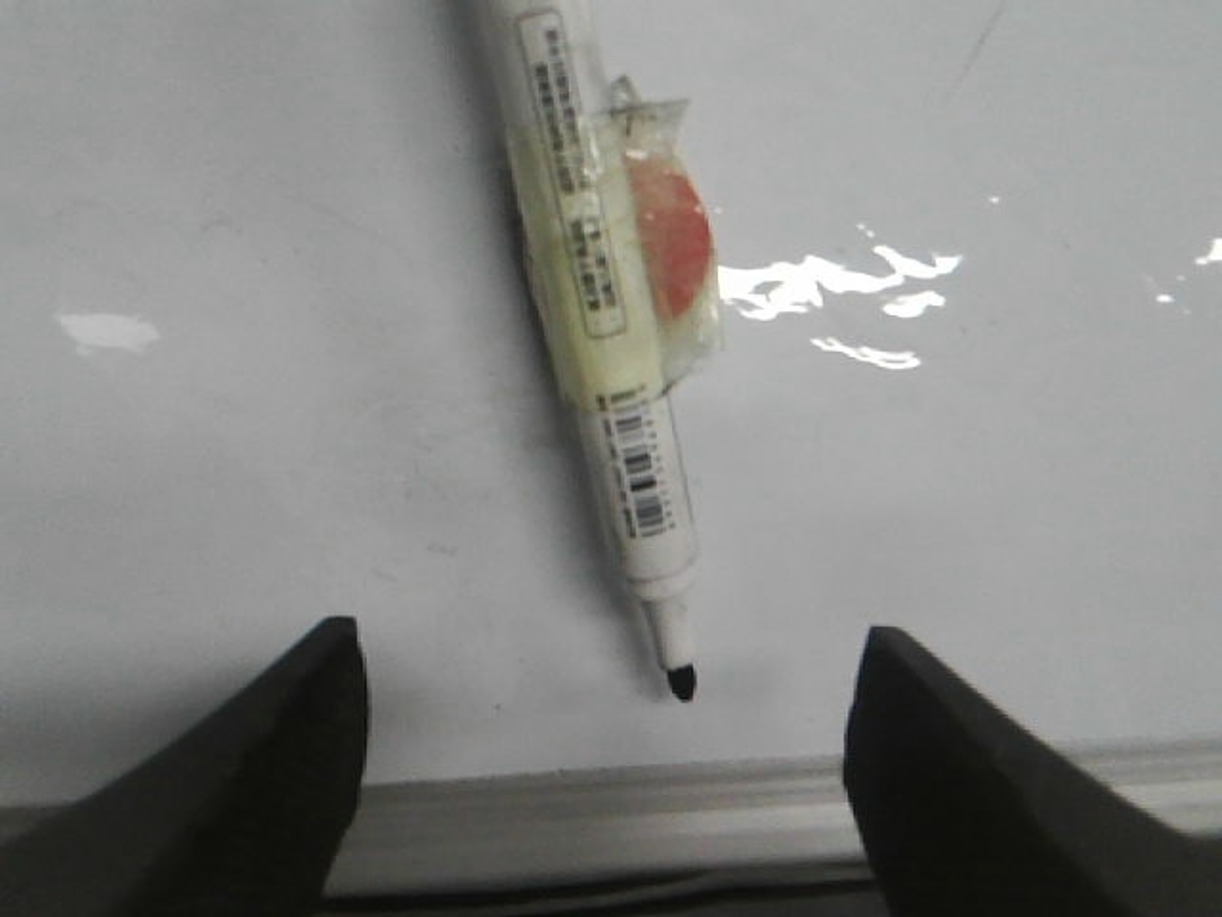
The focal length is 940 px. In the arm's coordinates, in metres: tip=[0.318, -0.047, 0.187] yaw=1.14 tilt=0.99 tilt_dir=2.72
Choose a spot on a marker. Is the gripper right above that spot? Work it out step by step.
Marker: pixel (575, 180)
Going straight down, the gripper lands at: (601, 833)
Gap right in the image ≈ -0.006 m
Gap up in the image ≈ 0.062 m
Image right, in the arm's axes = (cos(yaw), sin(yaw)) = (cos(1.14), sin(1.14)) = (0.418, 0.909)
Image up, in the arm's axes = (-sin(yaw), cos(yaw)) = (-0.909, 0.418)
Move = gap right * image right + gap up * image up = -0.006 * (0.418, 0.909) + 0.062 * (-0.909, 0.418) = (-0.059, 0.020) m
New position = tip + move = (0.318, -0.047) + (-0.059, 0.020) = (0.259, -0.027) m
Distance to move = sqrt((-0.059)^2 + 0.020^2) = 0.062 m
Lined up (within 0.02 m)? 0.062 >= 0.02, so no
